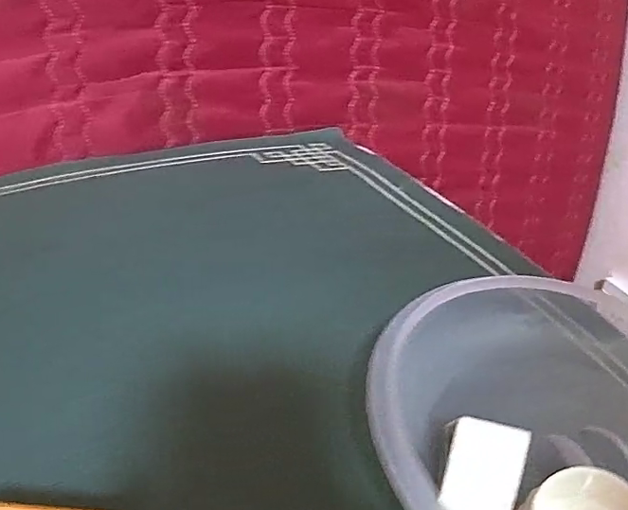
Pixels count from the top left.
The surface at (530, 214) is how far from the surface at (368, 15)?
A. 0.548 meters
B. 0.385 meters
B.
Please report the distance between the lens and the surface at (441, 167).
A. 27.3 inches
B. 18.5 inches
A.
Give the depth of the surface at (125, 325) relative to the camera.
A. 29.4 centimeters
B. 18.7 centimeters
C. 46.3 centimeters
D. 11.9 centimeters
A.
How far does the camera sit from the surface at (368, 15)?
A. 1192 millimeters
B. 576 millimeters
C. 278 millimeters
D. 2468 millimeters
B.
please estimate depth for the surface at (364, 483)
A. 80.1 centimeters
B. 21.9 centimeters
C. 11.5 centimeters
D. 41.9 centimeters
B.
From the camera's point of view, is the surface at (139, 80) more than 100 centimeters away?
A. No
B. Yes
A.
